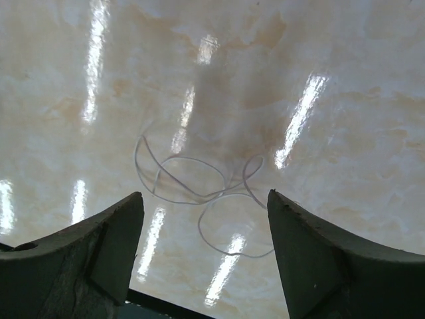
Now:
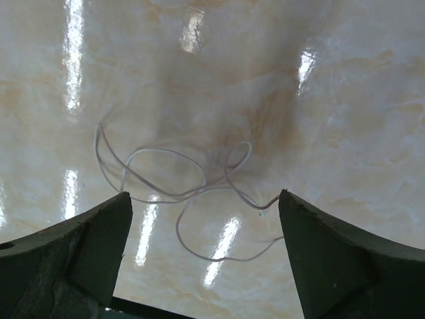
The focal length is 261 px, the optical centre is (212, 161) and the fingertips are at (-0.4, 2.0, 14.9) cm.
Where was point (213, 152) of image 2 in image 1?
[232, 162]
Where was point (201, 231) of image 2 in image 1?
[218, 231]
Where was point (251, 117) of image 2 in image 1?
[265, 135]
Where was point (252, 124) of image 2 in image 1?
[265, 141]
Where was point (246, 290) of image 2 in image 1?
[253, 289]
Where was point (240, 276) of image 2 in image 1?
[249, 275]
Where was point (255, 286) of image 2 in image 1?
[262, 285]
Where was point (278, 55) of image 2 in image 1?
[289, 87]
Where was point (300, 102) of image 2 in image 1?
[305, 125]
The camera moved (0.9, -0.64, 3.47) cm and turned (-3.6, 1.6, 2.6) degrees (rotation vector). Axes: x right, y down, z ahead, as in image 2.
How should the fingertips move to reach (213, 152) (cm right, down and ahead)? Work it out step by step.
Same point in image 1: (232, 162)
Lens distortion: small
Without the rotation = (232, 162) rotated by (3.6, -1.6, -2.6) degrees = (224, 145)
Parallax in x = 224 - 213 = 11 px
Pixels from centre = 224 - 212 = 12 px
Depth = (focal length · move right - pixels from centre · move ahead) / parallax = (261 · 0.9 - 12 · 3.47) / 11 = (234.9 - 41.64) / 11 = 193.26 / 11 = 17.6 cm
Right of the camera = (x - centre x) · depth / focal length = (213 - 212) · 17.6 / 261 = 0.1 cm
Down from the camera = (y - centre y) · depth / focal length = (152 - 161) · 17.6 / 261 = -0.6 cm
From the fingertips = (right, down, depth) - fingertips = (0.1, -0.6, 17.6) - (-0.4, 2.0, 14.9) = (0.5, -2.6, 2.7) cm
Between the fingers? no
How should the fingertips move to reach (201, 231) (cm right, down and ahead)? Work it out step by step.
Same point in image 1: (218, 231)
Lens distortion: small
Without the rotation = (218, 231) rotated by (3.6, -1.6, -2.6) degrees = (213, 213)
Parallax in y = 213 - 231 = -18 px
Pixels from centre = 213 - 161 = 52 px
Depth = (focal length · move down - pixels from centre · move ahead) / parallax = (261 · (-0.64) - 52 · 3.47) / (-18) = (-167.04 - 180.44) / (-18) = -347.48 / (-18) = 19.3 cm
Right of the camera = (x - centre x) · depth / focal length = (201 - 212) · 19.3 / 261 = -0.8 cm
Down from the camera = (y - centre y) · depth / focal length = (231 - 161) · 19.3 / 261 = 5.2 cm
From the fingertips = (right, down, depth) - fingertips = (-0.8, 5.2, 19.3) - (-0.4, 2.0, 14.9) = (-0.4, 3.2, 4.4) cm
Between the fingers? no
